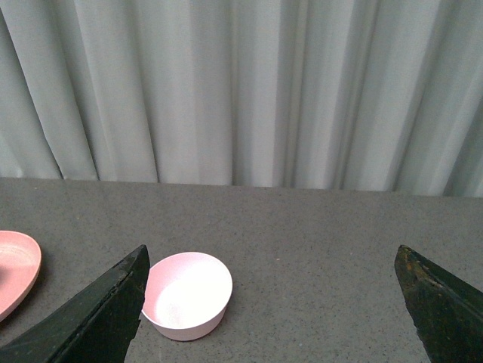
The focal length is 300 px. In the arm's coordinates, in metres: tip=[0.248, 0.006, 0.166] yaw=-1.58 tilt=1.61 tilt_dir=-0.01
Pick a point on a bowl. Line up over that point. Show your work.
Bowl: pixel (190, 283)
Spot straight below the gripper: below the picture
Error right in the picture ≈ -0.090 m
Error up in the picture ≈ 0.250 m
Picture right, in the arm's axes = (cos(yaw), sin(yaw)) = (cos(-1.58), sin(-1.58)) = (-0.009, -1.000)
Picture up, in the arm's axes = (-sin(yaw), cos(yaw)) = (1.000, -0.009)
Move = error right · picture right + error up · picture up = -0.090 · (-0.009, -1.000) + 0.250 · (1.000, -0.009) = (0.251, 0.088) m
New position = tip + move = (0.248, 0.006) + (0.251, 0.088) = (0.499, 0.094) m
Length of the move = √(0.251² + 0.088²) = 0.266 m
Lined up already (within 0.02 m)? 0.266 ≥ 0.02, so no
